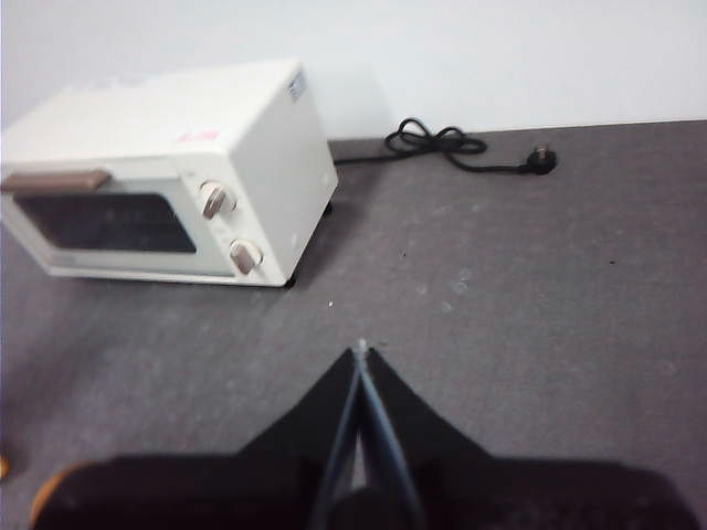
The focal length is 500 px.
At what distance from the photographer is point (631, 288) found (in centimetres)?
49.1

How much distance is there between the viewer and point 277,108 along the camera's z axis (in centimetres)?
53.6

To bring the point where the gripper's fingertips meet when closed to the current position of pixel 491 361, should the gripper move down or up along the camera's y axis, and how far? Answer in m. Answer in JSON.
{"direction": "down", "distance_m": 0.065}

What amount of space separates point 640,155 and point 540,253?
0.225m

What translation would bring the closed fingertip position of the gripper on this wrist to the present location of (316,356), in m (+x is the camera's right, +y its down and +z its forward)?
(-0.047, 0.069, 0.376)

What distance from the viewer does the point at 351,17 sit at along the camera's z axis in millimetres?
698

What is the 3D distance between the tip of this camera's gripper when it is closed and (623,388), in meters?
0.366

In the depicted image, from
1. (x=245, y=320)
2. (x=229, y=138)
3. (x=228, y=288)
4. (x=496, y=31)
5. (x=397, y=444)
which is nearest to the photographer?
(x=397, y=444)

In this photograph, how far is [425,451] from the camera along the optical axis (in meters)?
0.081

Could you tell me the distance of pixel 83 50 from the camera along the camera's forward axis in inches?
32.44

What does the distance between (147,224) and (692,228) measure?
58.8cm

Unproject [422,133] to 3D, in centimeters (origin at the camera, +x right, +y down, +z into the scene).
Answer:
(9.3, -20.2, 77.1)

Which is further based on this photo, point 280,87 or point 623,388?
point 280,87

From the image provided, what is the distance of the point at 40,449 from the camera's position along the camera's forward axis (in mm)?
492

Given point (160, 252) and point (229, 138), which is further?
point (160, 252)

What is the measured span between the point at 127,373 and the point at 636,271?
54.6cm

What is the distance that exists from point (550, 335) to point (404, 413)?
1.363ft

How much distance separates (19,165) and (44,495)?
1.104 ft

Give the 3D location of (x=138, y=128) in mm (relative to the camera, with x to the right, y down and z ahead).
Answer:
(-234, -142, 524)

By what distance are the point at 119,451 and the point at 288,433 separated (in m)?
0.466

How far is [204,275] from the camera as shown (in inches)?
23.11

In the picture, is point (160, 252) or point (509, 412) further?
point (160, 252)

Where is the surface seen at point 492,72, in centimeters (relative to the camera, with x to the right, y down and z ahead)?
(18.4, -27.1, 70.8)

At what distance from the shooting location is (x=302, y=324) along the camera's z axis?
547mm

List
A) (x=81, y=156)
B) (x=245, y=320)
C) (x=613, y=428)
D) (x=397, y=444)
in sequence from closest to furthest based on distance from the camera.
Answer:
(x=397, y=444)
(x=613, y=428)
(x=81, y=156)
(x=245, y=320)

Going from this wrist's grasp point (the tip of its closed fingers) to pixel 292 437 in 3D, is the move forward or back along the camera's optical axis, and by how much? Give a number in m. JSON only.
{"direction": "back", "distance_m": 0.050}

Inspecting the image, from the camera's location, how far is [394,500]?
0.277 ft
